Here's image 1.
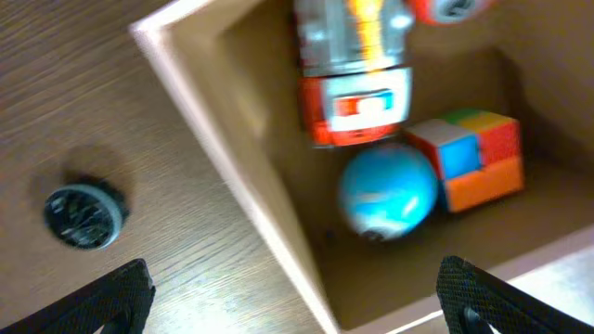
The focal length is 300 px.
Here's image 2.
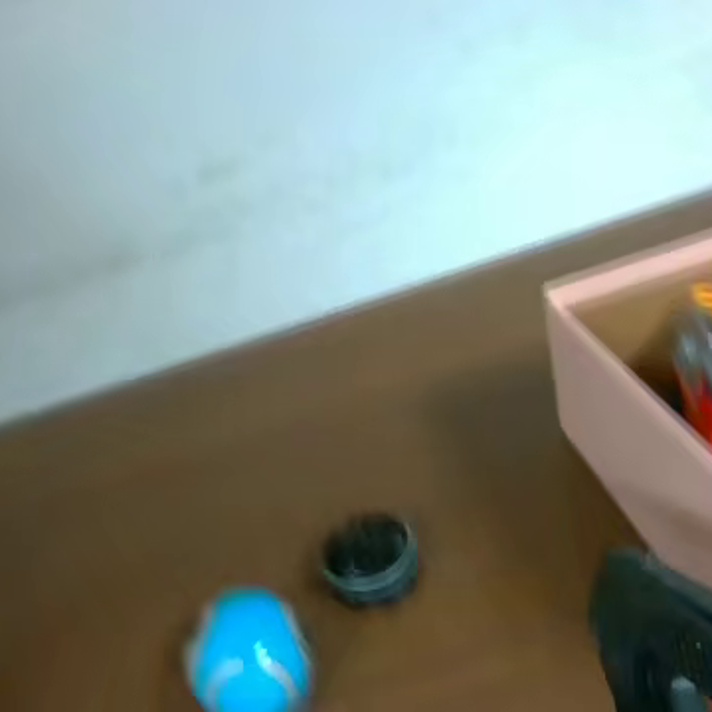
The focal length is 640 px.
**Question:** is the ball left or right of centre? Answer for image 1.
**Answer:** right

